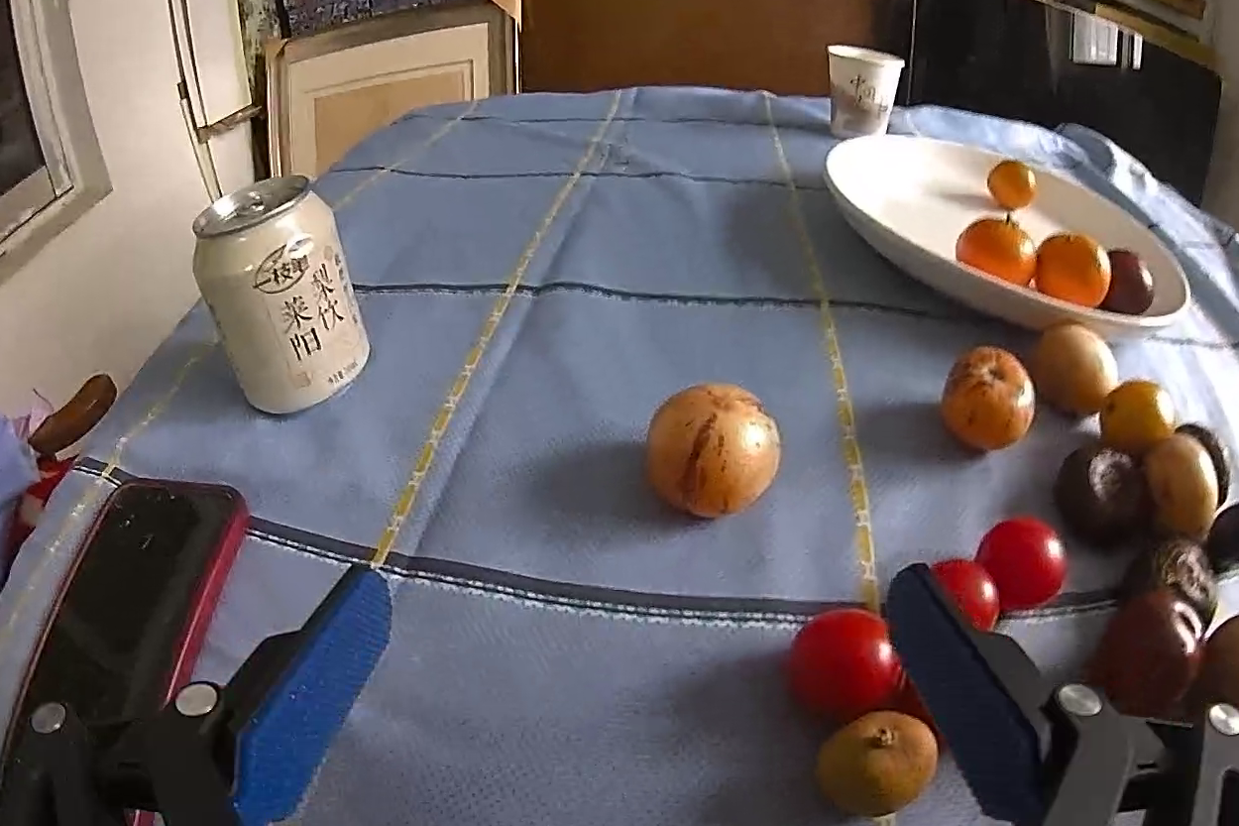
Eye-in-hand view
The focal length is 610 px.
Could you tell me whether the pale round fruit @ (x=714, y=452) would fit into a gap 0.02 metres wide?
No
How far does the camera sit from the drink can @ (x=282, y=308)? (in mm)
Estimated at 208 millimetres.
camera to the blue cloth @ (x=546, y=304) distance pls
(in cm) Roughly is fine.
About 30 centimetres.
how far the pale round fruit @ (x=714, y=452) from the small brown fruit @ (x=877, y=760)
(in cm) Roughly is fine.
Close to 10 centimetres.
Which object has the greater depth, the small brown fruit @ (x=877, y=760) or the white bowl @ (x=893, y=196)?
The white bowl, by depth.
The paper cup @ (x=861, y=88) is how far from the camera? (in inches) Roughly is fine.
Close to 19 inches.
